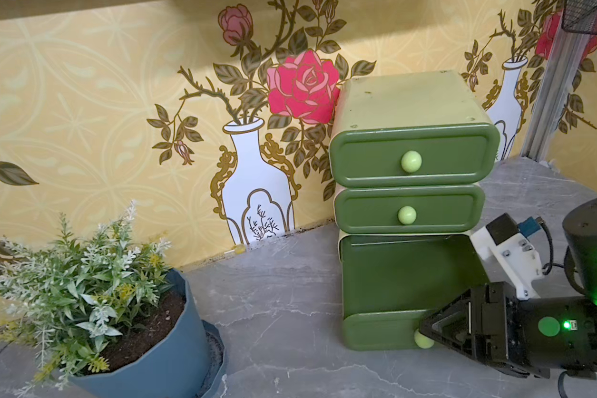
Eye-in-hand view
> Which direction, right or left, gets the potted plant over to the green drawer near (449, 205)?
right
> Direction check: does moving the round light green knob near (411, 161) to the potted plant mean going left or right in the image?
left
> Which way along the image's horizontal axis does the potted plant need to go to meet the bottom drawer near (404, 275)? Reply with left or right.
right
> Is the potted plant supposed to come closer to the camera or go farther from the camera to get to the green drawer near (449, 205)?
farther
> Is the green drawer near (449, 205) narrow enough for the fingers, given they open to 0.1m? Answer yes or no.
yes
> Ignoring horizontal offset, is the potted plant down or up from the round light green knob in the frame?
down
> In this wrist-camera image, is the potted plant farther from the camera than the bottom drawer near (404, 275) or closer to it?
closer
